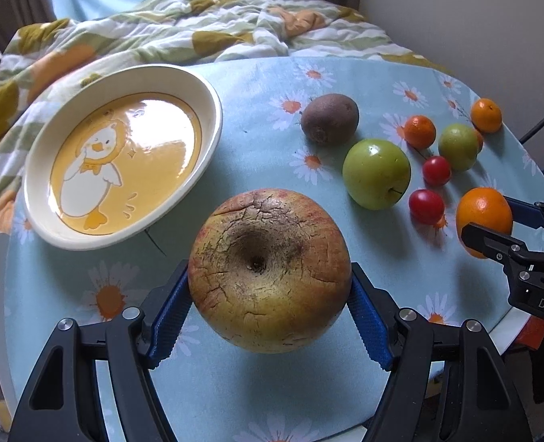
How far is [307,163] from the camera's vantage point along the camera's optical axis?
20.8cm

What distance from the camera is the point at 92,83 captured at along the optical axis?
0.600 feet

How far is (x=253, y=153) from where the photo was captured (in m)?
0.206

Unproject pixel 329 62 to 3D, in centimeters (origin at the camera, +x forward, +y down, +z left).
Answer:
(28.4, -21.8, -8.0)

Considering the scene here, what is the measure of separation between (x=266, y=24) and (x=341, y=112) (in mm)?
598

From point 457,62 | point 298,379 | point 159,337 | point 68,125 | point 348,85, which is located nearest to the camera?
point 159,337

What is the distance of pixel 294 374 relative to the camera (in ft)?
0.462

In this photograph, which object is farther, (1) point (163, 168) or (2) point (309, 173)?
(2) point (309, 173)

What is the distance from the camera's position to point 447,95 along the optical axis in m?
0.301

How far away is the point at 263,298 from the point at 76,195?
0.193 m

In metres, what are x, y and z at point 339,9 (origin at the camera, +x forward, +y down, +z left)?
(0.771, -0.933, -0.310)

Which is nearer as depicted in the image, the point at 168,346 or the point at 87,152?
the point at 168,346

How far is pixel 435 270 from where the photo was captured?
7.02 inches

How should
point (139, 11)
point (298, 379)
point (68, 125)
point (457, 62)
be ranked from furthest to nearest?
1. point (139, 11)
2. point (457, 62)
3. point (68, 125)
4. point (298, 379)

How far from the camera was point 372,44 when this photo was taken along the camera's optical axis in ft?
2.096

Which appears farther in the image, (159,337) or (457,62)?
(457,62)

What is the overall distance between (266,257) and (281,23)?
79.3 centimetres

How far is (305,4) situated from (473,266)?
3.885 feet

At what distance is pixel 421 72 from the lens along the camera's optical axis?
1.046 feet

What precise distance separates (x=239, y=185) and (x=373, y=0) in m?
1.376

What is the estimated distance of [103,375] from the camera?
0.121 m

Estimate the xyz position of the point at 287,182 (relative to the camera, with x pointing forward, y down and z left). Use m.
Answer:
(0.198, -0.031, -0.012)

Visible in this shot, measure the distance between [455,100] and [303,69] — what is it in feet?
0.923
